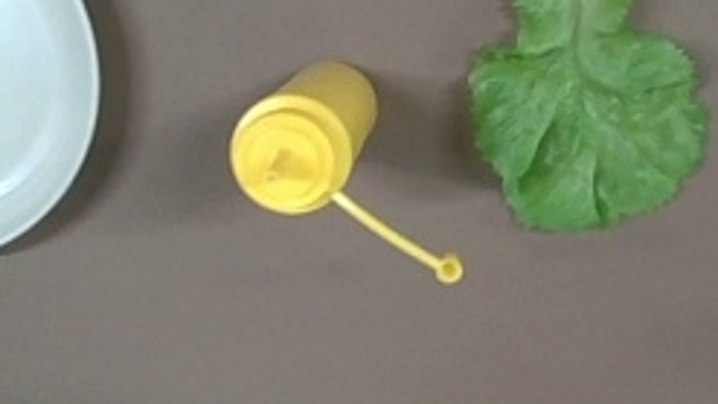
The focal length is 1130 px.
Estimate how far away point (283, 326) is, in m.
0.609
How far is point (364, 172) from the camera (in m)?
0.587
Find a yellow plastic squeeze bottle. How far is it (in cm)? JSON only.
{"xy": [297, 143], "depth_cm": 42.8}
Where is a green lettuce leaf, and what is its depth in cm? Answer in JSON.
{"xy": [588, 108], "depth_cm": 56.4}
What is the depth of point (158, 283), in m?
0.603
